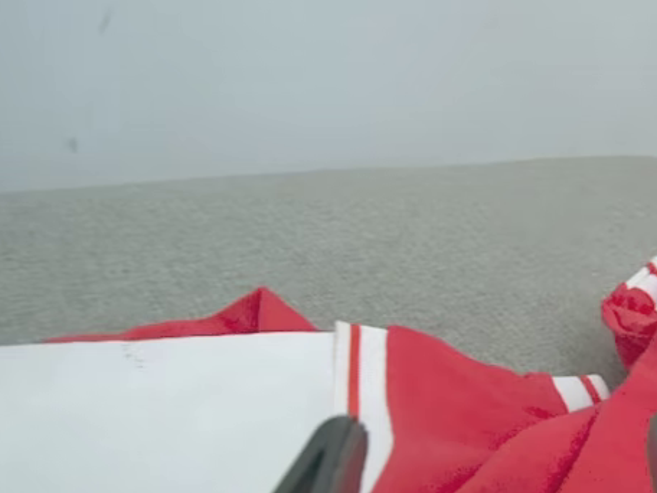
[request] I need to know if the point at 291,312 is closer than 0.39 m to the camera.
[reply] yep
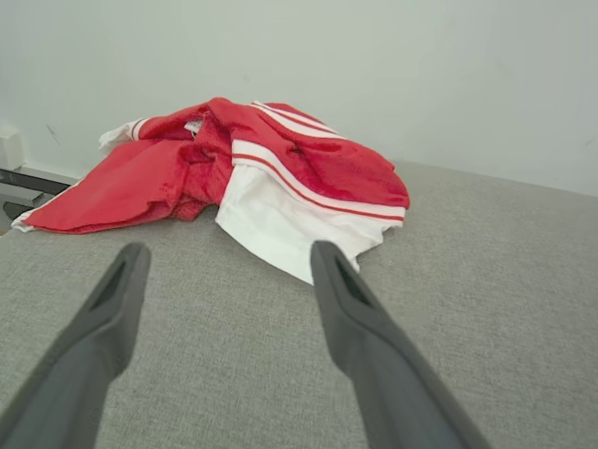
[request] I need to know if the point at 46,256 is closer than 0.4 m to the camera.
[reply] yep
